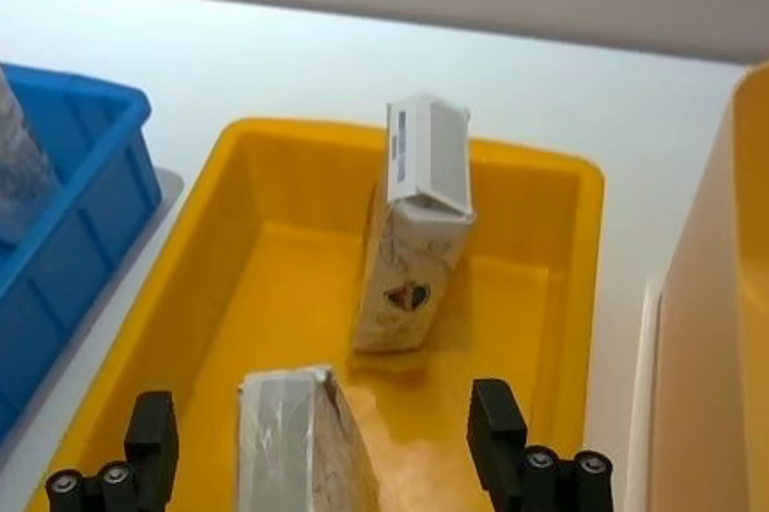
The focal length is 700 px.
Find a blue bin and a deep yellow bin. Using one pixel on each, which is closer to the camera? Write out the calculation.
Blue bin: pixel (6, 305), depth ≈ 30.4 cm
Deep yellow bin: pixel (250, 287), depth ≈ 37.2 cm
Depths: 30.4 < 37.2
Closer: blue bin
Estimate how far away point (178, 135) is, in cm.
45.5
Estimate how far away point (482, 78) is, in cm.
45.5
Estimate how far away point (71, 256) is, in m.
0.350
